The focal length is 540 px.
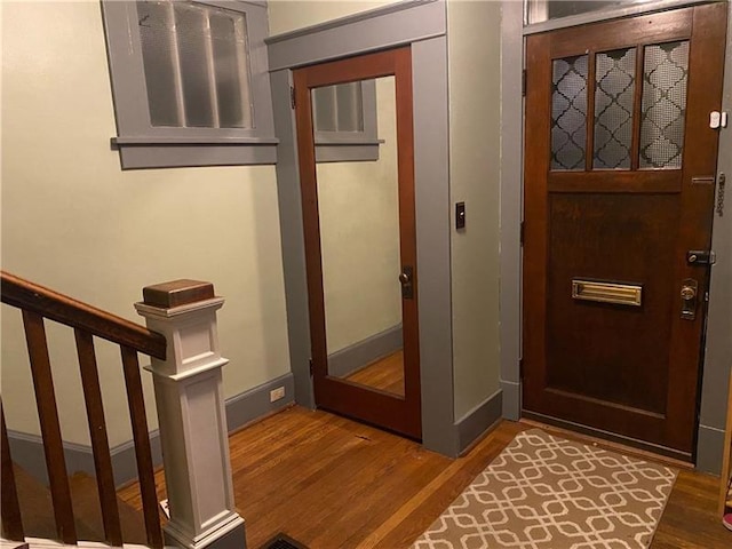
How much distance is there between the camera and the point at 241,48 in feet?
9.91

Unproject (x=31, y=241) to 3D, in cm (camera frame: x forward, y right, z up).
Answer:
(227, -140, 14)

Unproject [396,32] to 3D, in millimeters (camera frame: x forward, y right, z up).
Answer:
(2564, 144, 1147)

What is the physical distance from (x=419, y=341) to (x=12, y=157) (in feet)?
6.55

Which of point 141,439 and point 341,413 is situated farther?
point 341,413

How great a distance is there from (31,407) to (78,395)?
0.20 m

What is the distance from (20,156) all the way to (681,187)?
9.37 feet

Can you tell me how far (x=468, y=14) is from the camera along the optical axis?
2.55 meters

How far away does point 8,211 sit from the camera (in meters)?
2.19

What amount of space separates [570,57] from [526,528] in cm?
219

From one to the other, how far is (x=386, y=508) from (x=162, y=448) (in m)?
1.11

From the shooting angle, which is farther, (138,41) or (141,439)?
(138,41)

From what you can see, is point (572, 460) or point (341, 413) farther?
point (341, 413)

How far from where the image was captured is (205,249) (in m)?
2.92

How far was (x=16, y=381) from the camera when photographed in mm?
2301

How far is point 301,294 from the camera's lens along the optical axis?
3301 mm

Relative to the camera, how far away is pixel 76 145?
237 cm

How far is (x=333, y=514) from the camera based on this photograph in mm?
2412

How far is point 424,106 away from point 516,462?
1812mm

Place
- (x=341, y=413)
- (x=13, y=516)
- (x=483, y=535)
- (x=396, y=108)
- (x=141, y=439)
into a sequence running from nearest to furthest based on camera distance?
(x=13, y=516) → (x=141, y=439) → (x=483, y=535) → (x=396, y=108) → (x=341, y=413)

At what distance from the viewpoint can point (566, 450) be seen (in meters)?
2.82

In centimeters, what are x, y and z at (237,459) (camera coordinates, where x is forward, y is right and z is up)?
(288, -69, -98)

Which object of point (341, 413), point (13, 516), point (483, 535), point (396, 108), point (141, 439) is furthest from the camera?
point (341, 413)
